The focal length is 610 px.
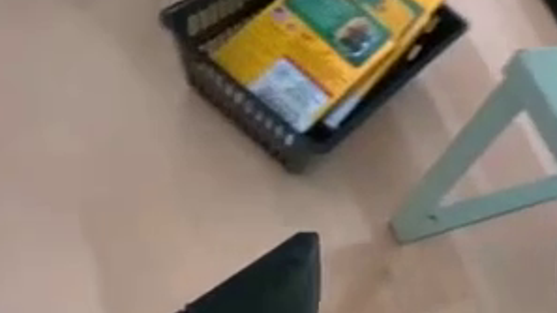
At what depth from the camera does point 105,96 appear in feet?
1.160

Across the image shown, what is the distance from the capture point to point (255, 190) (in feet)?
1.114

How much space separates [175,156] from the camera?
1.122 feet

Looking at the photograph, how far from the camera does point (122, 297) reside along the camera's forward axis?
0.296m

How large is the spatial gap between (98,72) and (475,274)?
0.241m

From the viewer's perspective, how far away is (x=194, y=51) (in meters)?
0.328

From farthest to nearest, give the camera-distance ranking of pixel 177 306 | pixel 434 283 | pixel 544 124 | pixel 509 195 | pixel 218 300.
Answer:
1. pixel 509 195
2. pixel 434 283
3. pixel 177 306
4. pixel 544 124
5. pixel 218 300

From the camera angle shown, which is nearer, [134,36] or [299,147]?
[299,147]

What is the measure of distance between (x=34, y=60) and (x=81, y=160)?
0.068m

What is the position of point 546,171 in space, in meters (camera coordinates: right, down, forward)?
(0.181, 0.010, 0.390)

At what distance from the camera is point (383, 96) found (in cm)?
32.1

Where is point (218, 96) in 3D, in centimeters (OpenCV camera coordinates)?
(-3.1, -3.3, 34.3)

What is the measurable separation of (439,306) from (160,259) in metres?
0.147

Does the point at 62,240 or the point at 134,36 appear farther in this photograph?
the point at 134,36

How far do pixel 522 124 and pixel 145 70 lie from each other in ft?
0.819

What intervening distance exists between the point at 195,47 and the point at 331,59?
0.255 ft

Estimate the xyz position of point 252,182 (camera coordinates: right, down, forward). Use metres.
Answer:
(-0.013, 0.014, 0.342)

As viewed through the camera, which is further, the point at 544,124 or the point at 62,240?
the point at 62,240

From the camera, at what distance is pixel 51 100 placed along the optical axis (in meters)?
0.346

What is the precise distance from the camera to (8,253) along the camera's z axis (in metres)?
0.298

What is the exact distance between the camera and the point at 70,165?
1.073ft

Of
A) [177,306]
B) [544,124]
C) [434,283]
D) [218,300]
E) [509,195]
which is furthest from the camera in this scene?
[509,195]

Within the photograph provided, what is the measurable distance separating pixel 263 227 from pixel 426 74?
6.71 inches
